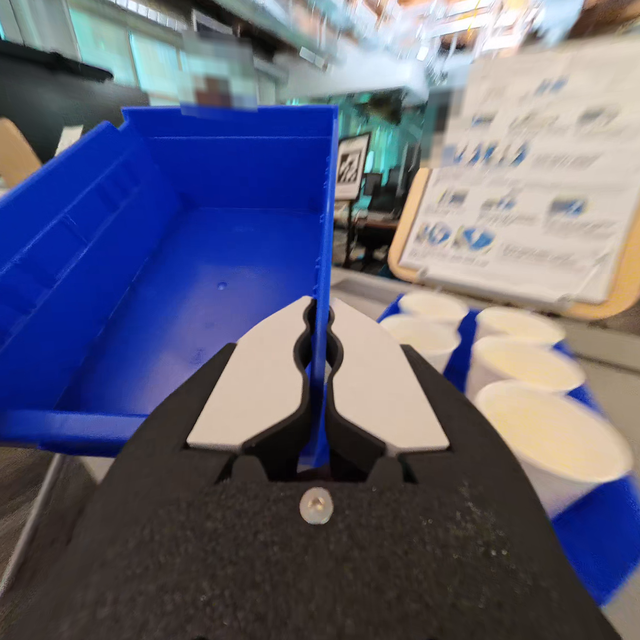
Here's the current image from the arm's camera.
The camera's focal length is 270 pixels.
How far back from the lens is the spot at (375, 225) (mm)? It's 2436mm away.
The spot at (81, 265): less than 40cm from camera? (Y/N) Y
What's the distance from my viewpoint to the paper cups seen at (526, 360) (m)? Its depth is about 0.277m.
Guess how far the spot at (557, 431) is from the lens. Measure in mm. I'd estimate 197mm.
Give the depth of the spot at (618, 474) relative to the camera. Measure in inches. I'd say 6.6in.
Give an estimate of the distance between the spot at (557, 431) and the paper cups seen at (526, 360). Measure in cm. Around 9.7cm.
